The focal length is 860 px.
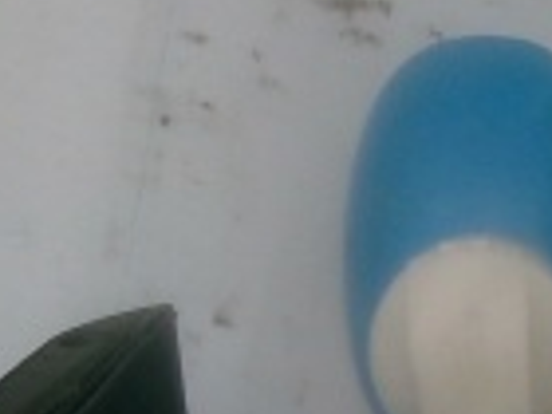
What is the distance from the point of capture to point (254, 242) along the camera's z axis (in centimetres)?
32.5

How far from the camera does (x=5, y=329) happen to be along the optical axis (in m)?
0.36

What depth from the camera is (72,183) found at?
1.124 feet

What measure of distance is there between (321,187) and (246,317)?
0.06 metres

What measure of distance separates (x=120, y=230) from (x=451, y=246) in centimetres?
22.7

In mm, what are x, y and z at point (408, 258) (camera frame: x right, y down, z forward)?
(21, 8, 132)

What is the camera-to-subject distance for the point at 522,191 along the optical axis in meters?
0.13

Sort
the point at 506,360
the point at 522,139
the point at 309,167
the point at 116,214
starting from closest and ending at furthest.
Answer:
the point at 506,360 → the point at 522,139 → the point at 309,167 → the point at 116,214

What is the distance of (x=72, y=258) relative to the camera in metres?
0.35

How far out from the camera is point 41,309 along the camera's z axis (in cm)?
35.3

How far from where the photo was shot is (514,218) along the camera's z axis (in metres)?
0.13

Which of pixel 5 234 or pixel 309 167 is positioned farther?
pixel 5 234

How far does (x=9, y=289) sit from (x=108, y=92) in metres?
0.09

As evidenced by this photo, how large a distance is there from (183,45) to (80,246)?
0.280 feet

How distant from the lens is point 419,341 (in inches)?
4.70

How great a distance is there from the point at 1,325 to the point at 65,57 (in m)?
0.11

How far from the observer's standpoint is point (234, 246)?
0.33m

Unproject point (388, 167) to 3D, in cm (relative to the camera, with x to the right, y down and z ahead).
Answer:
(2.0, -0.7, 15.0)

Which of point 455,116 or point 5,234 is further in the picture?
point 5,234

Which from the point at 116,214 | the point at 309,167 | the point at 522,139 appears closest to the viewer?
the point at 522,139

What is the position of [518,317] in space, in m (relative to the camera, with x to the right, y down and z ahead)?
(0.034, 0.015, 0.116)

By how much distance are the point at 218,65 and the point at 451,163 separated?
0.19 meters

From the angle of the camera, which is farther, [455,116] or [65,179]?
[65,179]
